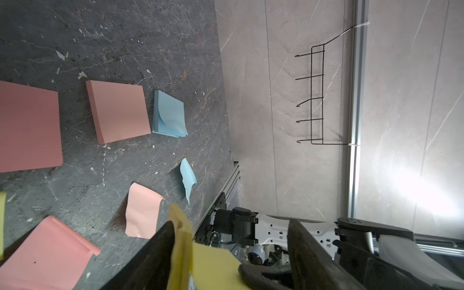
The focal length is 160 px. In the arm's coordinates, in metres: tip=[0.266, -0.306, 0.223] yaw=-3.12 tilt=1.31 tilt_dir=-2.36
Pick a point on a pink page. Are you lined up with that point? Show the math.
Pink page: pixel (47, 264)
Where the gripper would land if lowered straight down: (41, 211)
Offset right in the picture ~ 0.015 m
Offset up in the picture ~ -0.048 m
Picture right, in the arm's axes = (cos(yaw), sin(yaw)) = (cos(-3.12), sin(-3.12)) = (-1.000, -0.022)
Picture up, in the arm's axes = (-sin(yaw), cos(yaw)) = (0.022, -1.000)
Move = offset right * picture right + offset up * picture up = 0.015 * (-1.000, -0.022) + (-0.048) * (0.022, -1.000) = (-0.016, 0.048) m
Goal = tip + move = (0.266, -0.306) + (-0.016, 0.048) = (0.250, -0.258) m
Length of the move = sqrt((-0.016)**2 + 0.048**2) = 0.051 m
Lined up (within 0.02 m)? 0.051 >= 0.02, so no
